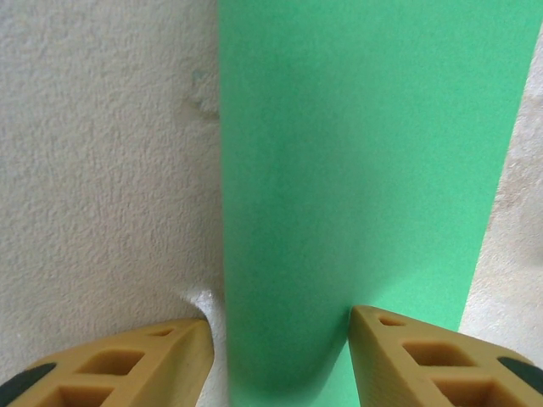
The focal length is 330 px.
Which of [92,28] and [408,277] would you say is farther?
[408,277]

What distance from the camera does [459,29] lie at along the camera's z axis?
70 mm

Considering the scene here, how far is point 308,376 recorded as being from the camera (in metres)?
0.092

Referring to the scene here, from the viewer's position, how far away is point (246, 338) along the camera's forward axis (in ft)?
0.260

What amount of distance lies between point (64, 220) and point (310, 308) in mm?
58

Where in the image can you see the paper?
(365,153)

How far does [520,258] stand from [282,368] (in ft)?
0.262

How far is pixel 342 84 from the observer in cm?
6.6

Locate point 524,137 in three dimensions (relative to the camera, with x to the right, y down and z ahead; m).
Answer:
(0.066, -0.016, 0.084)

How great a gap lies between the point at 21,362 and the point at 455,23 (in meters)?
0.114

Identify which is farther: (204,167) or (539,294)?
(539,294)

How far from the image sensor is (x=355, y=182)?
76 mm

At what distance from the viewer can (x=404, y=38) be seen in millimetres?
67

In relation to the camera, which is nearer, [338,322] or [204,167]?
[204,167]

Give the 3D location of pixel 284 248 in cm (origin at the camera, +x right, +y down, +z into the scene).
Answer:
(0.4, 1.0, 7.4)

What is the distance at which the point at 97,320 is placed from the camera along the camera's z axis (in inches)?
2.66

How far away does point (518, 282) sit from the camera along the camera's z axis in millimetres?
105
